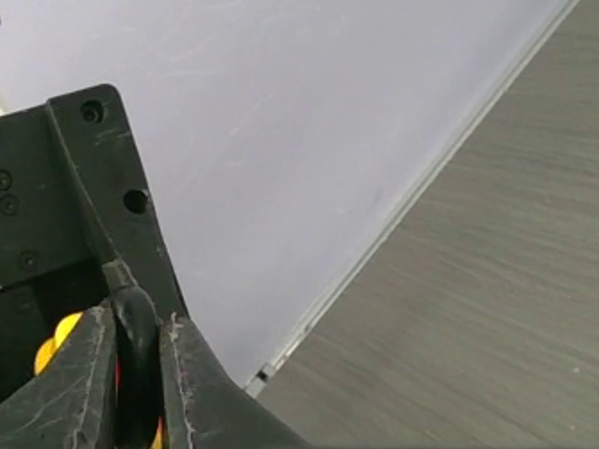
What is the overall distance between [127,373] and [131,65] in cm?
64.1

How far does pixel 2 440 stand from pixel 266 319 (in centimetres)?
79.4

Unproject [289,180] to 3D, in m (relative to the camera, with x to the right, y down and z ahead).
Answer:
(-0.015, -0.047, 0.847)

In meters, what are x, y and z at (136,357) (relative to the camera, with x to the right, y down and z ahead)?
(-0.028, 0.023, 0.127)

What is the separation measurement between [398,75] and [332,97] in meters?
0.087

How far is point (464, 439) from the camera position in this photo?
24.13 inches

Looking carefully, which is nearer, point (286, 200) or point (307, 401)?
point (307, 401)

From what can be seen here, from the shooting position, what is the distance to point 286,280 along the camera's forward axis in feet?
2.864

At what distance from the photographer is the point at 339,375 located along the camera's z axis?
0.740 m

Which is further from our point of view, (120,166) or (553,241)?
(553,241)

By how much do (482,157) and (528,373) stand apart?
0.269 meters

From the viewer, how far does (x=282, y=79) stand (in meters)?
0.816

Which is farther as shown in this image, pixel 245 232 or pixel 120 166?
pixel 245 232

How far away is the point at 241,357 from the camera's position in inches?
33.91

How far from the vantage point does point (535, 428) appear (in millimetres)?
584

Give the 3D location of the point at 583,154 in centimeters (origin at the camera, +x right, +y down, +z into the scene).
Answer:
(24.4, -6.1, 73.6)

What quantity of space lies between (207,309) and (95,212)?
0.629 meters

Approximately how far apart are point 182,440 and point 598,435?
523mm

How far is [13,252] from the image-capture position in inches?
8.56

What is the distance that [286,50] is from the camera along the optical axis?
2.666ft

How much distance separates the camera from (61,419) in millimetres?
88

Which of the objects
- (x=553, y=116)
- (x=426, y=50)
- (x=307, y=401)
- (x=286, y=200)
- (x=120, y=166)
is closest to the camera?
(x=120, y=166)

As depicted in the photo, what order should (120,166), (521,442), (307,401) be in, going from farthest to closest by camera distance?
(307,401) > (521,442) > (120,166)
